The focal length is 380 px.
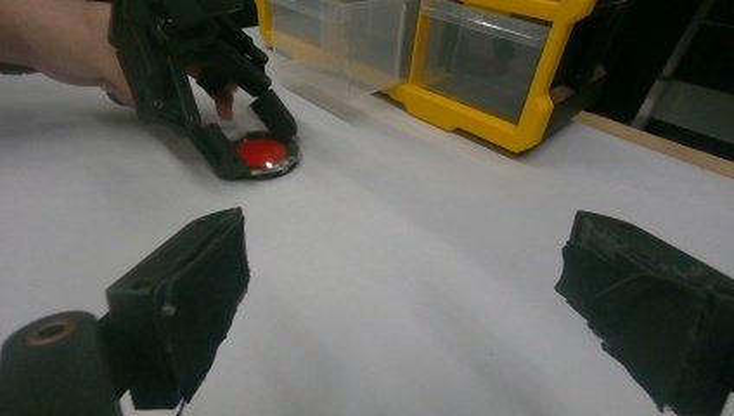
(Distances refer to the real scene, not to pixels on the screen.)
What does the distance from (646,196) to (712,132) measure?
1.409m

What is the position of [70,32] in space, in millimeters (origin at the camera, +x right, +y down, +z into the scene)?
(-197, -116, 248)

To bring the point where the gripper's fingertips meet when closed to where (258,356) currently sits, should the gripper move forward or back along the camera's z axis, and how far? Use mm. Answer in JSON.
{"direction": "forward", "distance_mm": 56}

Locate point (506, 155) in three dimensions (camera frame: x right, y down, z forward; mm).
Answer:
(123, -46, 330)

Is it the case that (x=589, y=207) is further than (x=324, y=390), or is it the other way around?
(x=589, y=207)

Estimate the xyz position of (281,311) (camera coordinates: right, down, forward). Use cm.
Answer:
(-4.2, 5.2, 18.8)

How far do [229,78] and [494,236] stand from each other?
23.0 centimetres

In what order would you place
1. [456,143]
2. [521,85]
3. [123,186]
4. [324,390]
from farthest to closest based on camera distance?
[456,143] → [521,85] → [123,186] → [324,390]

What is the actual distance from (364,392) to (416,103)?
28.0cm

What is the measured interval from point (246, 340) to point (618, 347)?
0.148 m

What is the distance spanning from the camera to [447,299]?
201 mm

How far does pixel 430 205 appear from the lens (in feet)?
0.871

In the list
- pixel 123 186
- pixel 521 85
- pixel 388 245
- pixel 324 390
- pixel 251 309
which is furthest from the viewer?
pixel 521 85

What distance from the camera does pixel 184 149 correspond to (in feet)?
0.979

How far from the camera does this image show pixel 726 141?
4.180 ft

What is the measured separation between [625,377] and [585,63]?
0.264 metres

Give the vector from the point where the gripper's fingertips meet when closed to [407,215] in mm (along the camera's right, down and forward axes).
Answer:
(19, -1, 142)

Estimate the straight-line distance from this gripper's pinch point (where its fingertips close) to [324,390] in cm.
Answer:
8.8

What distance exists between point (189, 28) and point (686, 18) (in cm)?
156.8

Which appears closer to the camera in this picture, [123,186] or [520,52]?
[123,186]

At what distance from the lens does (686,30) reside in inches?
47.84

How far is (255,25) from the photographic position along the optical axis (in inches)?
24.66

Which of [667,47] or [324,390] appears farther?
[667,47]

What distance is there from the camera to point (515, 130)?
31.4 cm

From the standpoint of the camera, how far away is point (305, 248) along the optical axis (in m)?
0.223

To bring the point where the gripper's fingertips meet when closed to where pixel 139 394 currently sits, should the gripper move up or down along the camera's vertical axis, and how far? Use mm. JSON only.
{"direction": "down", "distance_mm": 26}

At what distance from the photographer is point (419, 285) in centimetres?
20.7
